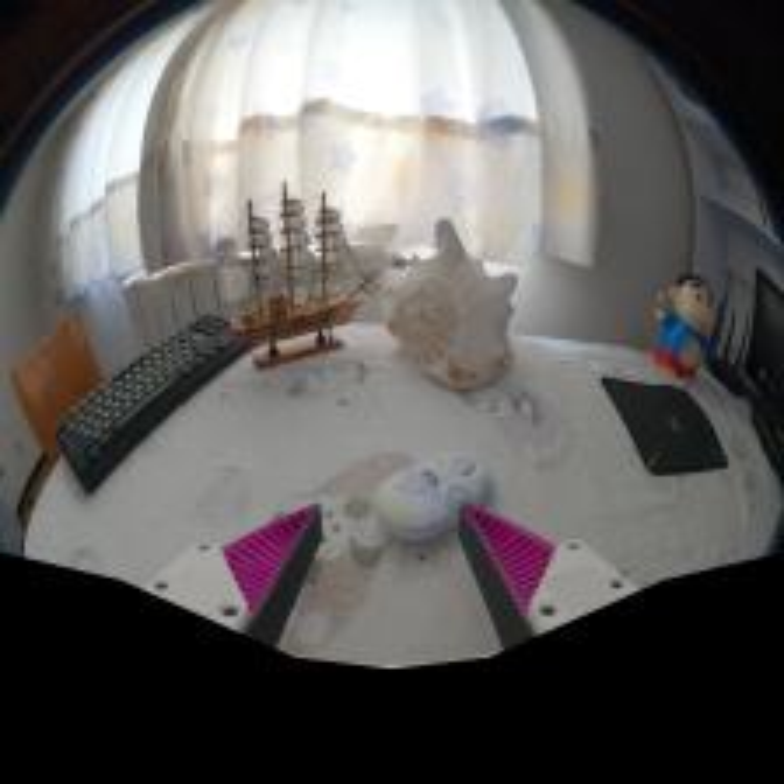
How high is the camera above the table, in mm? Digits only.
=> 206
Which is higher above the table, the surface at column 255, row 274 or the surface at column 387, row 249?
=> surface at column 255, row 274
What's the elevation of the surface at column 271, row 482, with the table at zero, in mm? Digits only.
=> 0
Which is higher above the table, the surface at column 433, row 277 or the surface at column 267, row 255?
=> surface at column 267, row 255
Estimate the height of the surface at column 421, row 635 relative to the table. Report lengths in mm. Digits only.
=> 0
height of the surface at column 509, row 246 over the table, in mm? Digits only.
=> 146
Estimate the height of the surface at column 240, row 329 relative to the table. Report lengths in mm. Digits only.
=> 68
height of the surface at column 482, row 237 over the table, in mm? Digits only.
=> 153
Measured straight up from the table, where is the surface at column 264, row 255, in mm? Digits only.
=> 152
